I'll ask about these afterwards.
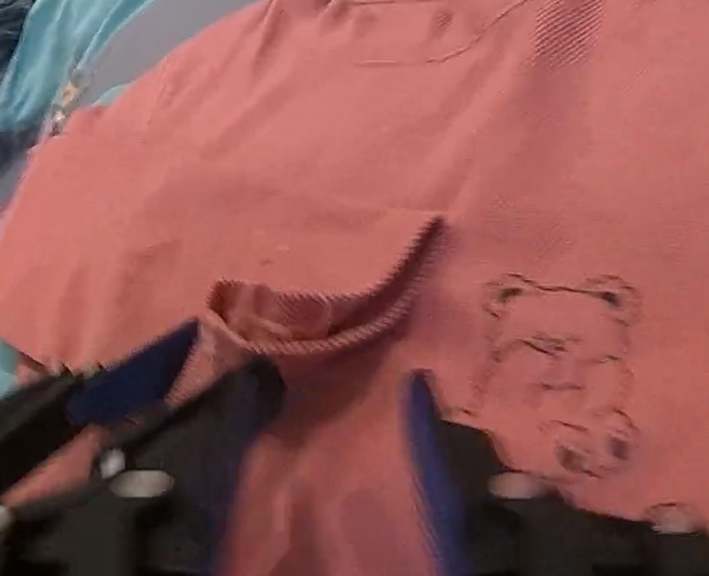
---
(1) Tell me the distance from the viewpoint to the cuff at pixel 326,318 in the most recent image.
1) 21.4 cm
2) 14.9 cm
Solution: 2)
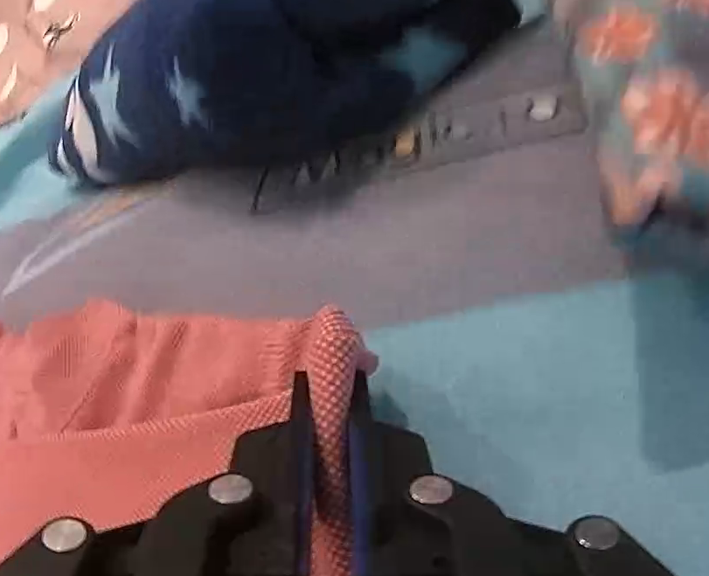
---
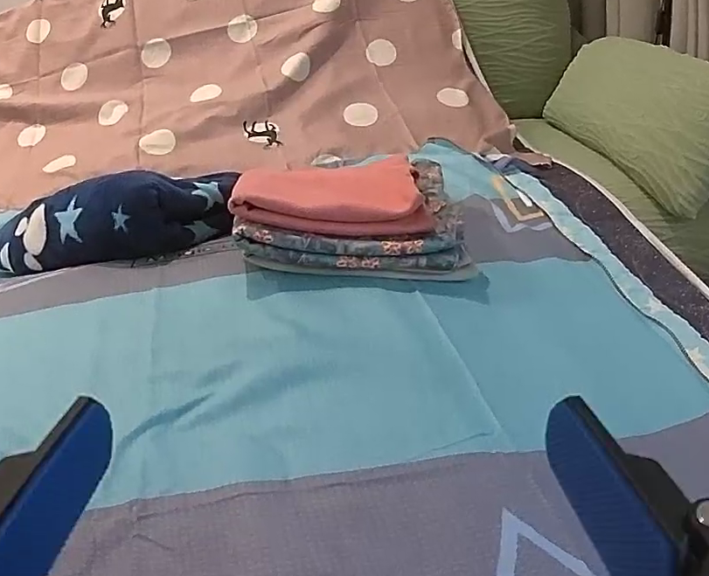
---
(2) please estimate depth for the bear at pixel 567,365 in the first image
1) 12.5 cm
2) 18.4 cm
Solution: 1)
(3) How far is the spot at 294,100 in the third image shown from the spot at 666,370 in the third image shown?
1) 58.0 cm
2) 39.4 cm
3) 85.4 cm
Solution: 3)
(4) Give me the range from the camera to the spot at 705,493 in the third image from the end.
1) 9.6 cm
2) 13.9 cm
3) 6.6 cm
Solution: 1)
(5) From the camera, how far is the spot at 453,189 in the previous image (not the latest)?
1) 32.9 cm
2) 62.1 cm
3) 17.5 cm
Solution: 3)
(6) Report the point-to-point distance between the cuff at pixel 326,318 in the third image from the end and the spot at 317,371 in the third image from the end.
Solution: 1.9 cm
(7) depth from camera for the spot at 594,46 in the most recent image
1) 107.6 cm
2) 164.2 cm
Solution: 1)
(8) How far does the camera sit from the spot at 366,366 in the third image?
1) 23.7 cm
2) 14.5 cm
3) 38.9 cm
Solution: 3)
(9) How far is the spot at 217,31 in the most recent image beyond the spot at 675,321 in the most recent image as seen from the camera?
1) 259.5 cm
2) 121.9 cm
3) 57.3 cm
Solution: 3)
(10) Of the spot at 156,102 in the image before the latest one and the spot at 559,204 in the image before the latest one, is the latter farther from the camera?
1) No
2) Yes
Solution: 1)
